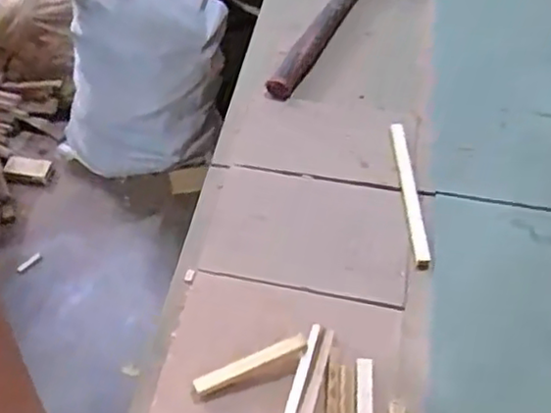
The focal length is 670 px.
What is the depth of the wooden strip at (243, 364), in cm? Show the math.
Endpoints: (193, 390), (306, 341)
Actual span: about 11.2 cm
Span in the image = sqrt((306 - 193)^2 + (390 - 341)^2) = 123 px
Distance = focal length * actual span / span in the image = 670 * 11.2 / 123 = 61.0 cm
